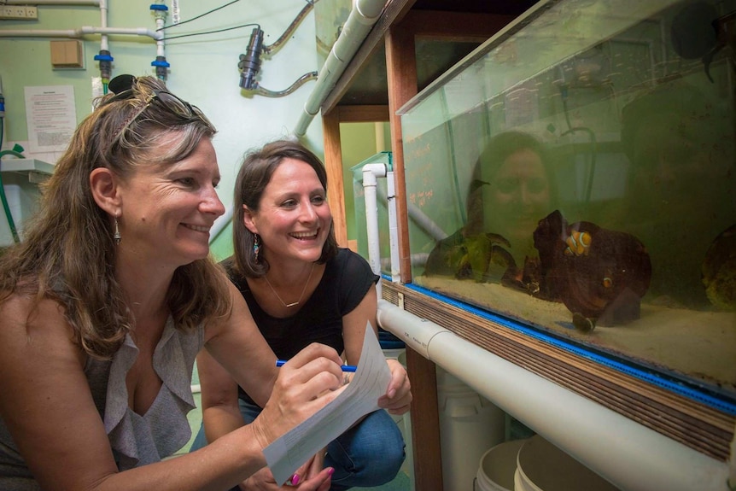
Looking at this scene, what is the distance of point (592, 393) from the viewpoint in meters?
0.58

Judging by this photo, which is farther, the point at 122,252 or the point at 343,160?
the point at 343,160

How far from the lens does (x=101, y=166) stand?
76 cm

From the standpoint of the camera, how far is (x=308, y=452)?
2.15 ft

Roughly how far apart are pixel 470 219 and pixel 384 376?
560 mm

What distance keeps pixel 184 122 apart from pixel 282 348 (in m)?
0.72

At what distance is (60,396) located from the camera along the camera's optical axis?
65 centimetres

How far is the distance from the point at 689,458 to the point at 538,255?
0.46 meters

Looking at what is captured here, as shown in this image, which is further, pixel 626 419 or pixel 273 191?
pixel 273 191

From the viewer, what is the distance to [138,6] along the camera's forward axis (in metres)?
2.55

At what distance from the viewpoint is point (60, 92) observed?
2.47m

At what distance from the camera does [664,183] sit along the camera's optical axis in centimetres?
60

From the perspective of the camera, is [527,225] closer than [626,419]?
No

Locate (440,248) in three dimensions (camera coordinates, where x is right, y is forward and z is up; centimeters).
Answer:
(22, 132, -1)

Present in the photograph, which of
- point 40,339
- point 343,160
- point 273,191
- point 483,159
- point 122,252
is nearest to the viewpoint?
point 40,339

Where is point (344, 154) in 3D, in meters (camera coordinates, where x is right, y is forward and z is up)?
(-0.15, 2.80, 0.59)

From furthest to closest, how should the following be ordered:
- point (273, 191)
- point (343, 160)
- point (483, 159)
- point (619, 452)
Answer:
point (343, 160)
point (273, 191)
point (483, 159)
point (619, 452)

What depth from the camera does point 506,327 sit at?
826 mm

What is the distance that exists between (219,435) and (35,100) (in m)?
2.38

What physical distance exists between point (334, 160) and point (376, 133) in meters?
0.56

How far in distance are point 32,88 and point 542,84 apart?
2829 millimetres

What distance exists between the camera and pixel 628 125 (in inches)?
25.2

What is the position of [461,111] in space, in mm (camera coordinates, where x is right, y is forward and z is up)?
(232, 1076, 333)
